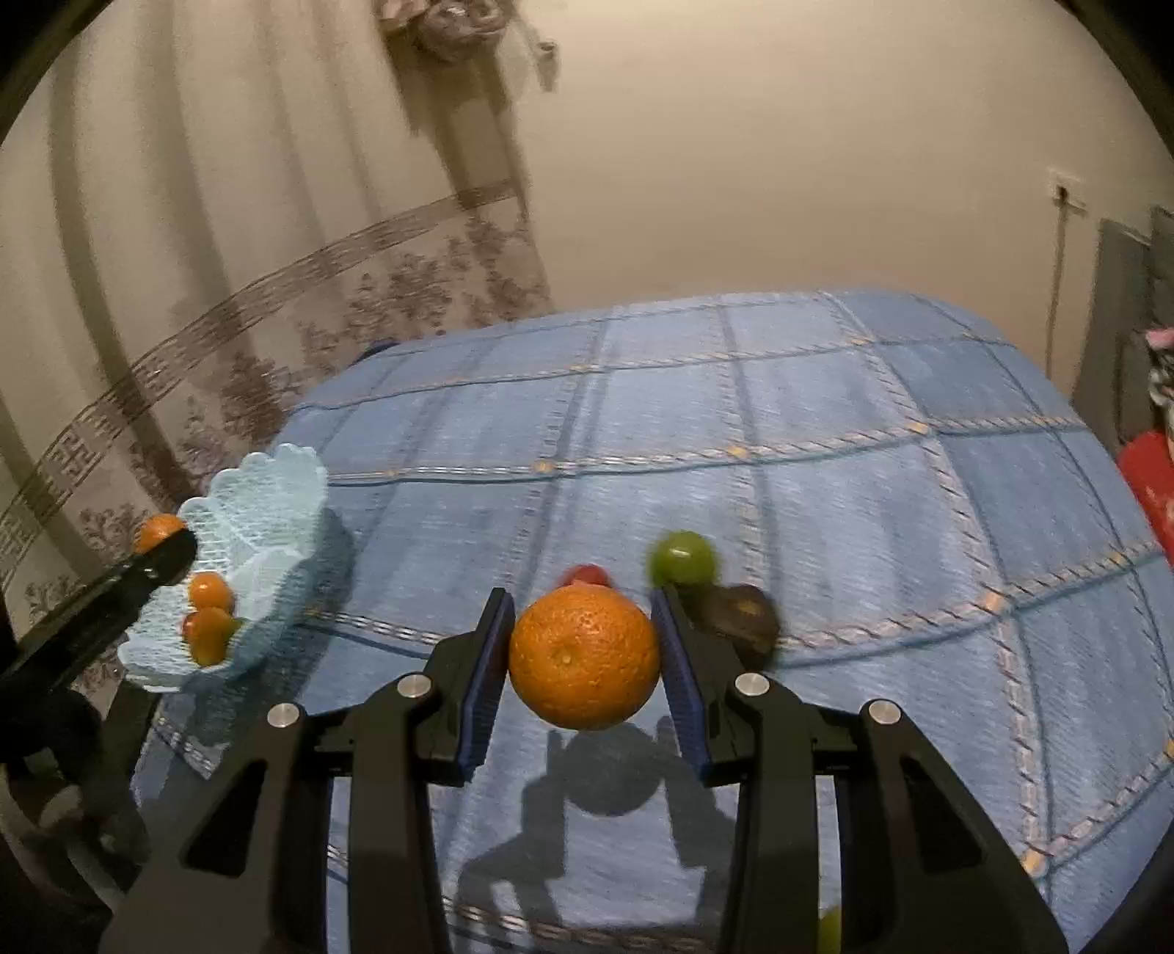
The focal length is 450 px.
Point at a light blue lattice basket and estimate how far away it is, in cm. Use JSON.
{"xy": [258, 518], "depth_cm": 30.5}
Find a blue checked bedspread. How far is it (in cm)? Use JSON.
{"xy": [955, 555], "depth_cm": 17.0}
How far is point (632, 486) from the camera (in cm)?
27.2
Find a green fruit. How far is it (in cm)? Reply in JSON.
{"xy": [682, 558], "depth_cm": 19.0}
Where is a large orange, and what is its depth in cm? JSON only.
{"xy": [585, 660], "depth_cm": 9.9}
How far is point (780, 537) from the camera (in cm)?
21.8
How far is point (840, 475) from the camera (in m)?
0.23
